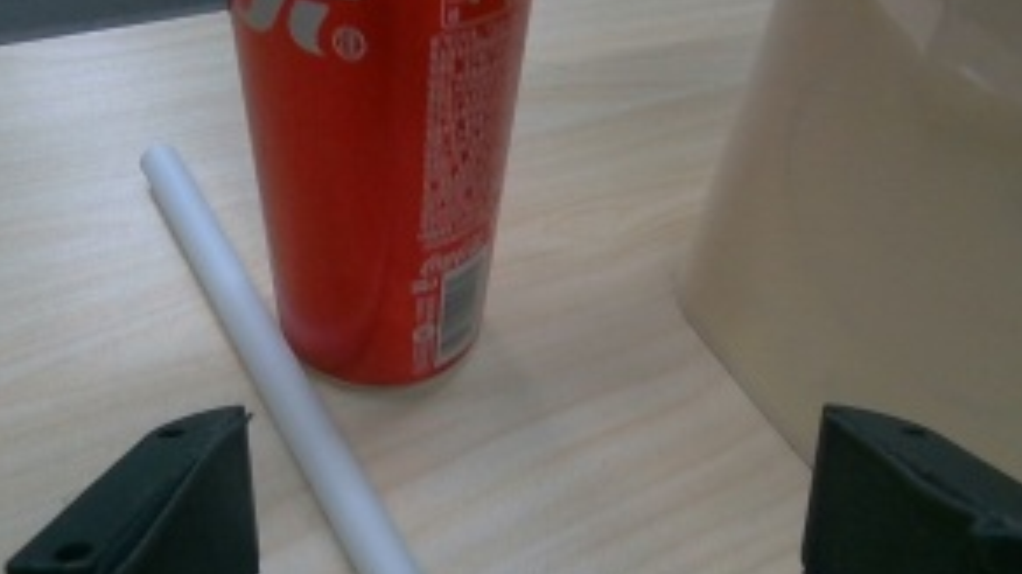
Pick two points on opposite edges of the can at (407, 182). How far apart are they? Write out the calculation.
Actual size ≈ 5.2 cm
Edges: (260, 182), (502, 182)
Apparent size = 502 - 260 = 242 px
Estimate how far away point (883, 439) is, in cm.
8.5
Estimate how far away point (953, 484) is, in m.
0.075
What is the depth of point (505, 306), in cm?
22.7
